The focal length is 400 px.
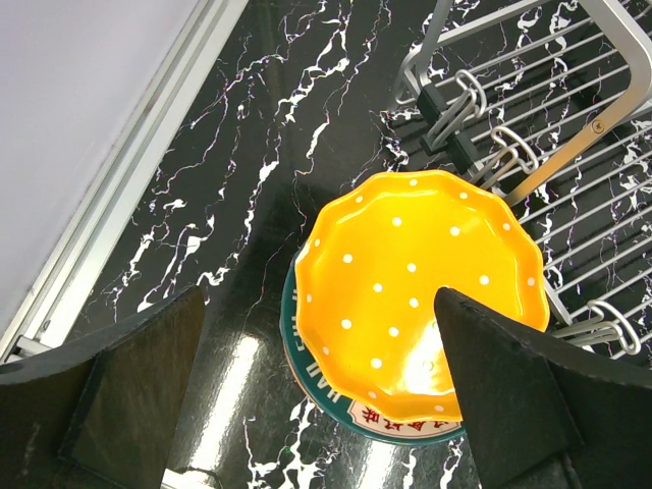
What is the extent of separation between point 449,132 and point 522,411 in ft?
0.994

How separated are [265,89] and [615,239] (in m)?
0.418

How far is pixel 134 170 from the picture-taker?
42.9cm

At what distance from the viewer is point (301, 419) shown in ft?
1.187

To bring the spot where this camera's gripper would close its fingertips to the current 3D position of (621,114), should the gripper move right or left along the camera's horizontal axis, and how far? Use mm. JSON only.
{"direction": "right", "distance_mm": 155}

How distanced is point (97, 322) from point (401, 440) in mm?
299

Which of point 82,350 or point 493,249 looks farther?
point 493,249

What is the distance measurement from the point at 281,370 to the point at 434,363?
144mm

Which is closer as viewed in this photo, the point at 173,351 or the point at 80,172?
the point at 173,351

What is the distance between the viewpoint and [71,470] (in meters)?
0.072

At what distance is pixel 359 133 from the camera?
0.443 m

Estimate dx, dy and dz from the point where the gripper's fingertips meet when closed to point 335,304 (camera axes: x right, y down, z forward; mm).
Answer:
(8, 25, 169)

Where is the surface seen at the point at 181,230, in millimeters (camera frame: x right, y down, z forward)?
(-149, -18, 407)

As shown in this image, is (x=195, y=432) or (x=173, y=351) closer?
(x=173, y=351)

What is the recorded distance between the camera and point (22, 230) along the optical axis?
0.393 meters

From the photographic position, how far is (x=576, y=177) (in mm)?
437

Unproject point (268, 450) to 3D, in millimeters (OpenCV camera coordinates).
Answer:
(-53, 182, 354)

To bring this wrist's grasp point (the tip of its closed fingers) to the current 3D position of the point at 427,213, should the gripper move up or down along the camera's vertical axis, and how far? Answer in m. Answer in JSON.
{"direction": "up", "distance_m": 0.048}

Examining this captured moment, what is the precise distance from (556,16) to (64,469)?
0.637m

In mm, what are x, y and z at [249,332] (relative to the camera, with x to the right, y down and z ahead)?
(-75, 81, 381)

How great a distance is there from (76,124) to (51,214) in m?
0.098

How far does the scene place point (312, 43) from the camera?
1.557ft

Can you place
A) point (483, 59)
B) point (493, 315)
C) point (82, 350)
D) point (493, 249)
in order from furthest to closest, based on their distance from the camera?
point (483, 59) → point (493, 249) → point (493, 315) → point (82, 350)

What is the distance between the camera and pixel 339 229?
326mm

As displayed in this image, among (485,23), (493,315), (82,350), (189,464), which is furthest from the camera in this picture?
(485,23)

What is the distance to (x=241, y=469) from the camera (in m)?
0.349

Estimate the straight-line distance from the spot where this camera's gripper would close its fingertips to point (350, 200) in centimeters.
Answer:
18.3
